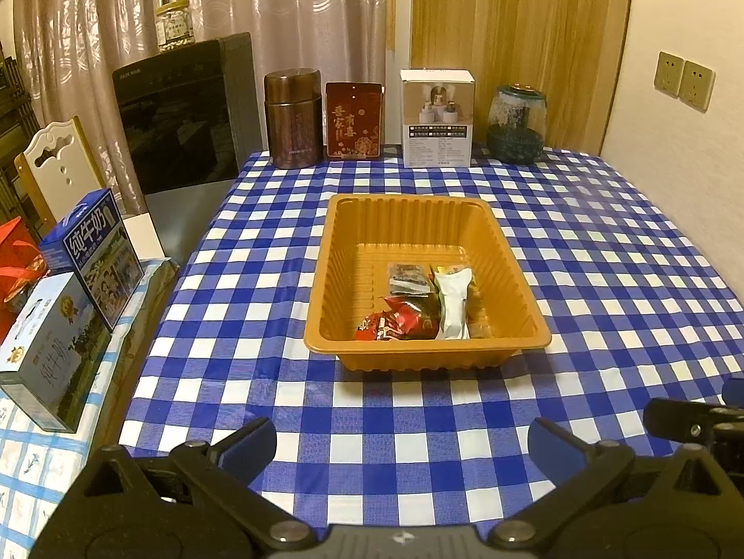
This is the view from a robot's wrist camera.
If the white box at (437, 98) were slid to the orange tray at (371, 232), which way would it move in the image, down or up?
Answer: Down
Is the width of the orange tray at (371, 232) shorter than 11 centimeters?
Answer: No
